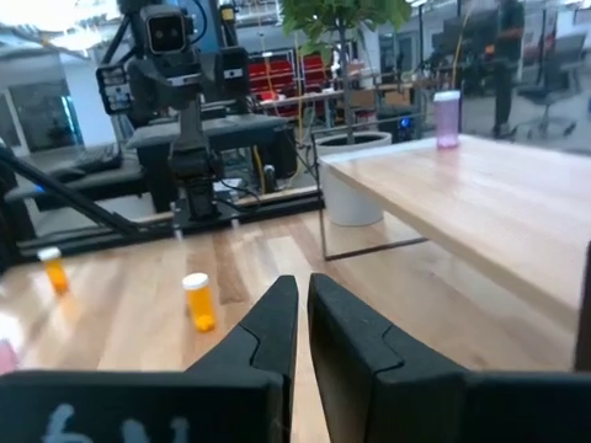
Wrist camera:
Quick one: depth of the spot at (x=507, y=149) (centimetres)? Roughly 43.7 centimetres.
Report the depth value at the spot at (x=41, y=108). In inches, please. Roughly 133.4 inches.
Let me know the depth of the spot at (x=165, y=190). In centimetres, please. Roughly 112.2 centimetres.
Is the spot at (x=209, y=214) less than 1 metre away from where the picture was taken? Yes.
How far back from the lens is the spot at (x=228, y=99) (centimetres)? Roughly 51.3 centimetres.
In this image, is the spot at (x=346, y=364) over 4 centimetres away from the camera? Yes.
